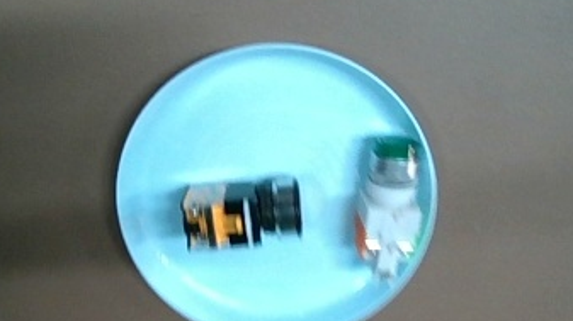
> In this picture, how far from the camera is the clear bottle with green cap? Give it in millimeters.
365 millimetres.
